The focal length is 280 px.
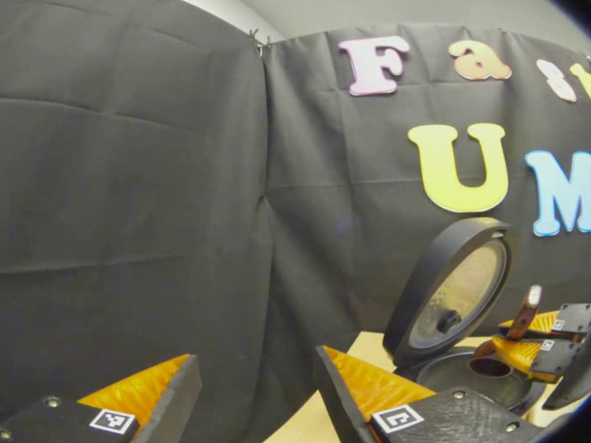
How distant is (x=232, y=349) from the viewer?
0.83m

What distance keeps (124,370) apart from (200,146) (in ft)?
2.60

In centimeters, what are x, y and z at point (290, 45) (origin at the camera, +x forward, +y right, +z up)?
(112.6, 1.4, 102.2)

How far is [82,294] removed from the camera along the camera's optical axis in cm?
45.0

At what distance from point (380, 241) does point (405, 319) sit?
0.60m

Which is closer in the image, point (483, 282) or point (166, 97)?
point (483, 282)

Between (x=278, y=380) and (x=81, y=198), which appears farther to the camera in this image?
(x=278, y=380)

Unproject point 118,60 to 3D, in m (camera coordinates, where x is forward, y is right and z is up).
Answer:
(0.527, -0.483, 0.535)

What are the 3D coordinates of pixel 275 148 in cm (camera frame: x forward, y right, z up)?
(109.9, -8.0, 34.6)

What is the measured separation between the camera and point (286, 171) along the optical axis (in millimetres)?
1077

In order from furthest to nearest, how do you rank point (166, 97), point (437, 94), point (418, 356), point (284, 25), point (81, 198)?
point (284, 25) > point (437, 94) > point (166, 97) > point (81, 198) > point (418, 356)

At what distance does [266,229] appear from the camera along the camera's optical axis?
1.06m

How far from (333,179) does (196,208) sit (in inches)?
20.44

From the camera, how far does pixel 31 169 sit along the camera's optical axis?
1.179ft

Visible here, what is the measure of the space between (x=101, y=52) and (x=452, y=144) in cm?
116.8

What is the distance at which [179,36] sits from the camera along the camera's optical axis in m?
0.72

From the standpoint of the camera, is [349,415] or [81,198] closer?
[349,415]

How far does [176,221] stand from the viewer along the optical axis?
27.77 inches

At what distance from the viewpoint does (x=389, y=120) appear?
92.9 cm

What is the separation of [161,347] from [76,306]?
277 millimetres

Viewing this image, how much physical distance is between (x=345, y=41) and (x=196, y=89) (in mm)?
777

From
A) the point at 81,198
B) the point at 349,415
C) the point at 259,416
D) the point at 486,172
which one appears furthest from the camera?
the point at 259,416

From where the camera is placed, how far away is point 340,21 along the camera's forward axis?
7.273 feet
